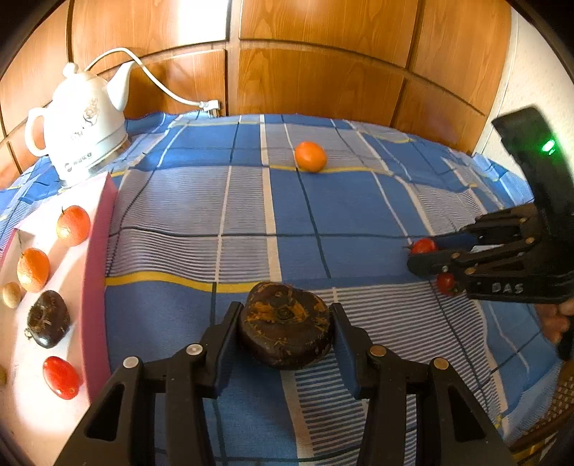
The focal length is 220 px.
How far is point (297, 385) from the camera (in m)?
0.101
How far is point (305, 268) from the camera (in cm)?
15.8
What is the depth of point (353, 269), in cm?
16.2
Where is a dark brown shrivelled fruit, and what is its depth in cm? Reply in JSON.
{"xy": [285, 323], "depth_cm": 9.5}
